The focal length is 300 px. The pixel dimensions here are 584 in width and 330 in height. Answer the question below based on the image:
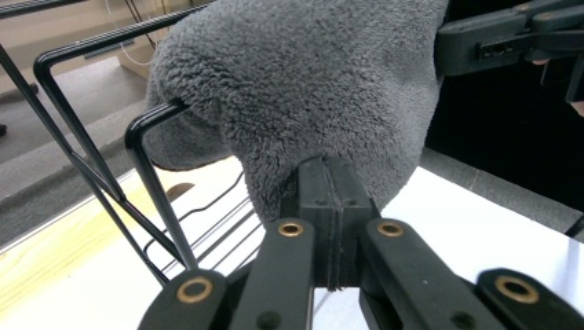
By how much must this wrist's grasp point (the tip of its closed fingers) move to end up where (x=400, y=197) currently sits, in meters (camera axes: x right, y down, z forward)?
(0.136, 0.036, 0.290)

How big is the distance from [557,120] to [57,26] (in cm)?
170.4

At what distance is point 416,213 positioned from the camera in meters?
0.386

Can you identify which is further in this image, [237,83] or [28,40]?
[28,40]

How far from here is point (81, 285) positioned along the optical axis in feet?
0.975

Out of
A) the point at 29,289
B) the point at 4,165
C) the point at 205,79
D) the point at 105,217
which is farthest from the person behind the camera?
the point at 4,165

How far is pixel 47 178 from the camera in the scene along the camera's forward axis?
3.890 feet

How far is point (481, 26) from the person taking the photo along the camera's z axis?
148mm

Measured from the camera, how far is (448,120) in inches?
45.18

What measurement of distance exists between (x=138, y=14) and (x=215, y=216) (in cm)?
125.6

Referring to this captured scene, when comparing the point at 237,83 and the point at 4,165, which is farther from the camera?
the point at 4,165

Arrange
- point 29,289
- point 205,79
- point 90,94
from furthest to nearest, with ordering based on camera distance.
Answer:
1. point 90,94
2. point 29,289
3. point 205,79

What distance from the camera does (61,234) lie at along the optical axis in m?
0.357

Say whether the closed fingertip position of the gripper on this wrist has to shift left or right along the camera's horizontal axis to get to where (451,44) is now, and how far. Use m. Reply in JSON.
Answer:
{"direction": "right", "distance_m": 0.073}

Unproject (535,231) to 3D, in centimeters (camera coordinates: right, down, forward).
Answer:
(30.7, 8.4, 37.5)

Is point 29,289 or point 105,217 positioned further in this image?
point 105,217

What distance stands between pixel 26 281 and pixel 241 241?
0.227 metres

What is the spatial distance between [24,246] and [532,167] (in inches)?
53.32

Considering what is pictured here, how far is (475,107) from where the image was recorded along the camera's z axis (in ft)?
3.439

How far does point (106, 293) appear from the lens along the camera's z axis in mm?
294

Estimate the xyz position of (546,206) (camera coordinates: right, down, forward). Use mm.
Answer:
(918, 151, 1073)

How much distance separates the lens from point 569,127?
0.908 m

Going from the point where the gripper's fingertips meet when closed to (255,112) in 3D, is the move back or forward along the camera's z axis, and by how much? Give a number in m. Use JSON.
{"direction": "back", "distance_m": 0.020}

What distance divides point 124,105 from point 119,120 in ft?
0.419

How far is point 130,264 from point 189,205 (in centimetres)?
9.1

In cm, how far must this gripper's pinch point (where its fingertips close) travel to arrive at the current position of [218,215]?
27.8

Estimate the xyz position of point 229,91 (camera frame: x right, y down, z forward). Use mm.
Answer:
(-19, -23, 92)
